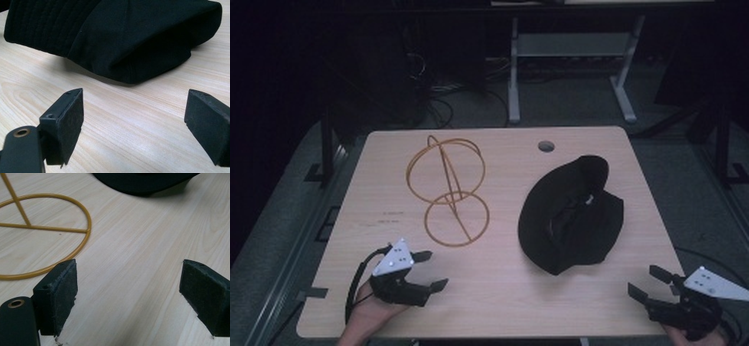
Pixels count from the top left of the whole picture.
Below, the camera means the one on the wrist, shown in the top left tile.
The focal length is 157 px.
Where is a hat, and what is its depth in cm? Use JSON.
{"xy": [117, 36], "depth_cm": 17.5}
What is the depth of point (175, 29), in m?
0.20
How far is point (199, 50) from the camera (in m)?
0.23
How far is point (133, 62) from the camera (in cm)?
18.9
